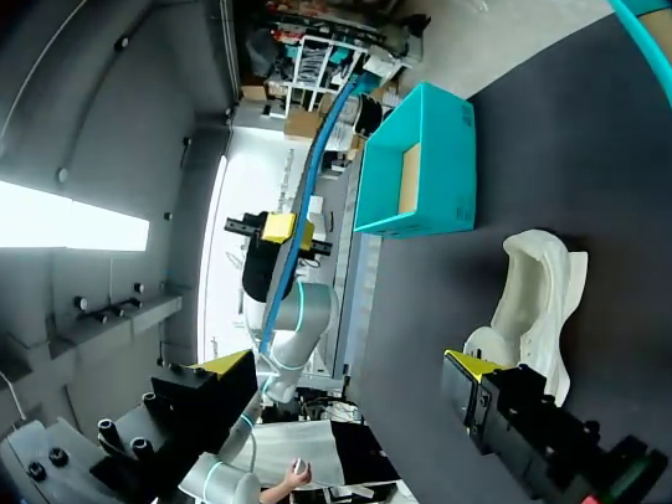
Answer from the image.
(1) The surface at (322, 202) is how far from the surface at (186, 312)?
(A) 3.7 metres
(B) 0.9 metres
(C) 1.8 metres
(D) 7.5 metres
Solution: (A) 3.7 metres
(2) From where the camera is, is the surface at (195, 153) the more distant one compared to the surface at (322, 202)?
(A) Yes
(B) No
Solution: (A) Yes
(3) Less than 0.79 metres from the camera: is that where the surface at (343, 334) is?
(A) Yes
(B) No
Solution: (B) No
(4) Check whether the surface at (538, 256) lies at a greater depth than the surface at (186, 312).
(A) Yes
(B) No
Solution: (B) No
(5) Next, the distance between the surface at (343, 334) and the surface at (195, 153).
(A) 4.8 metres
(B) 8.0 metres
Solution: (A) 4.8 metres
